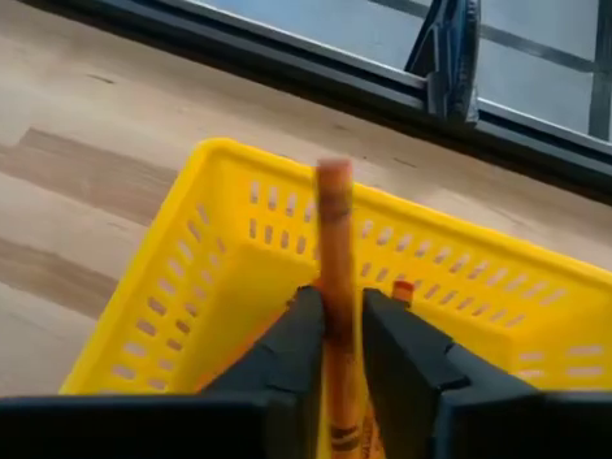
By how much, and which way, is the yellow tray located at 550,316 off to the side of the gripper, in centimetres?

7.8 centimetres to the right.

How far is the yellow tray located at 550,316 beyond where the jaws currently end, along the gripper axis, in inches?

1.5 inches.

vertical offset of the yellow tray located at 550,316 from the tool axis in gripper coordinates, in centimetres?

2.7 centimetres down.

